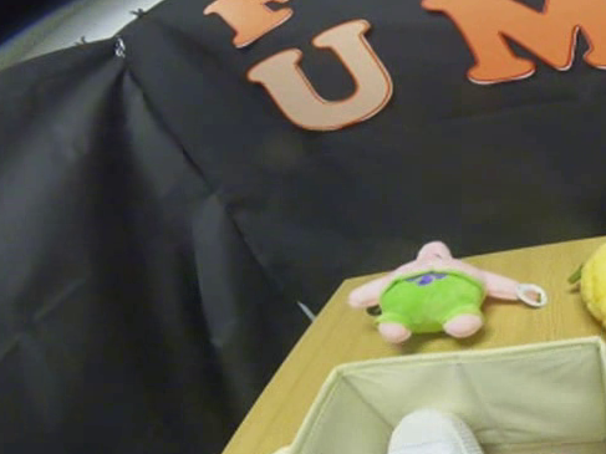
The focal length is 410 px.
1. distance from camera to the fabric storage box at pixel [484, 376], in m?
~0.235m.
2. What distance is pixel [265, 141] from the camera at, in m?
~0.947m.
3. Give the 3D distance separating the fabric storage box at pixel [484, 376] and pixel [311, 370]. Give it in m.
~0.357m.
